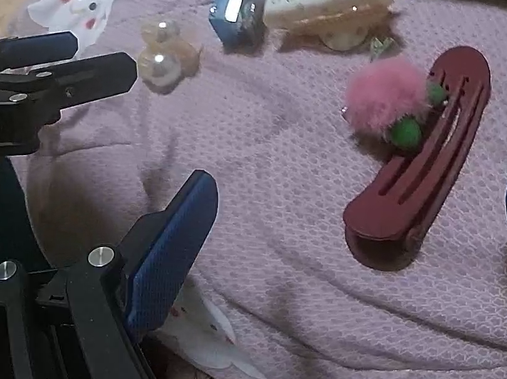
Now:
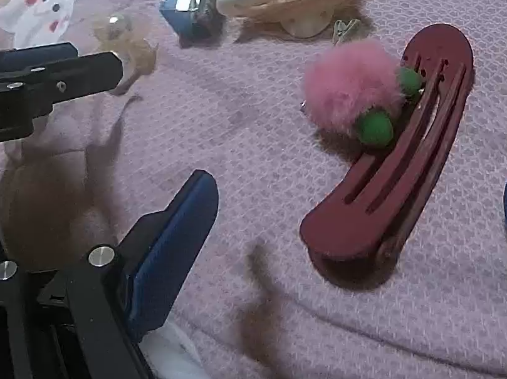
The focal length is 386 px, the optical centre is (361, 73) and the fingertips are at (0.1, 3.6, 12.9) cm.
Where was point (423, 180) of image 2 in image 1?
[444, 178]
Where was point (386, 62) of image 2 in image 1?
[418, 78]
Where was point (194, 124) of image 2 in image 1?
[240, 123]
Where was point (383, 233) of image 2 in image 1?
[411, 221]
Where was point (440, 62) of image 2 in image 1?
[462, 79]
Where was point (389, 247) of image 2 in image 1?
[416, 233]
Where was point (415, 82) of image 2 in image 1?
[440, 95]
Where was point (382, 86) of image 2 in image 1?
[414, 98]
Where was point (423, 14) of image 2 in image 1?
[448, 35]
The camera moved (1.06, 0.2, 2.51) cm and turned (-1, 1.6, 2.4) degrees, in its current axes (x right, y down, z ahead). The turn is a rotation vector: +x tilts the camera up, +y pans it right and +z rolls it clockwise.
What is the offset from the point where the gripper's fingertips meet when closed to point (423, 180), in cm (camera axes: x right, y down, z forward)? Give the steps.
In image 1: (444, 178)
Lens distortion: too large to triangulate
Estimated depth ≈ 13.4 cm
Right of the camera ≈ 2.3 cm
Down from the camera ≈ 3.9 cm
Offset = (right, down, depth) - fingertips = (2.3, 3.9, 13.4) - (0.1, 3.6, 12.9) = (2.2, 0.3, 0.5) cm
Is that point where the fingertips would close? maybe
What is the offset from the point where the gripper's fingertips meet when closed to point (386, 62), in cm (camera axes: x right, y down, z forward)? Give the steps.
In image 1: (418, 78)
Lens distortion: small
Without the rotation = (418, 78) rotated by (1, -1.6, -2.4) degrees = (407, 69)
Disparity in x = 407 - 386 = 21 px
Pixels from centre = 407 - 361 = 46 px
Depth = (focal length × move right - pixels from centre × move ahead) / disparity = (386 × 1.06 - 46 × 2.51) / 21 = (409.16 - 115.46) / 21 = 293.7 / 21 = 14.0 cm
Right of the camera = (x - centre x) × depth / focal length = (386 - 361) × 14.0 / 386 = 0.9 cm
Down from the camera = (y - centre y) × depth / focal length = (62 - 73) × 14.0 / 386 = -0.4 cm
Offset = (right, down, depth) - fingertips = (0.9, -0.4, 14.0) - (0.1, 3.6, 12.9) = (0.8, -4.0, 1.1) cm
Is that point where the fingertips would close? no
